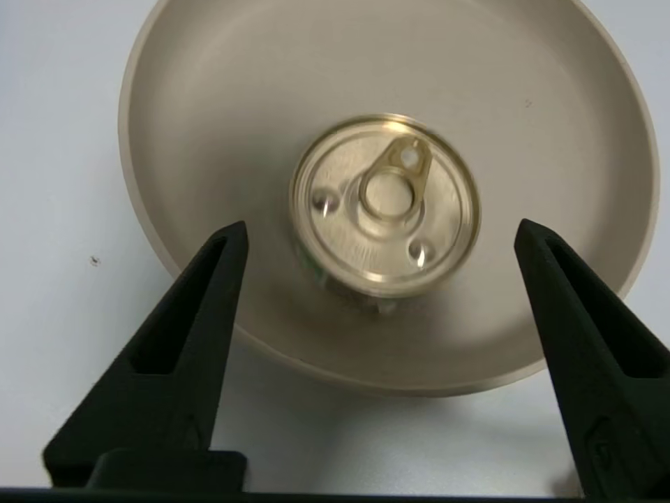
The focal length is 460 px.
The z-distance from the camera to the plate at (204, 84) is 20.3 centimetres.
From the viewpoint of this photo, the surface at (591, 225) is 20.0 centimetres away.
Checking the can at (386, 203) against the surface at (429, 48), the farther from the camera turns out to be the surface at (429, 48).
The estimated depth of the surface at (324, 399) from the camera is 17.6 centimetres.
Of the surface at (390, 31) and the surface at (8, 297), the camera is farther from the surface at (390, 31).
In this photo, of the surface at (236, 426) and the surface at (343, 45), the one closer to the camera is the surface at (236, 426).
distance from the plate at (204, 84) to the can at (386, 203) is roughly 10.2 centimetres
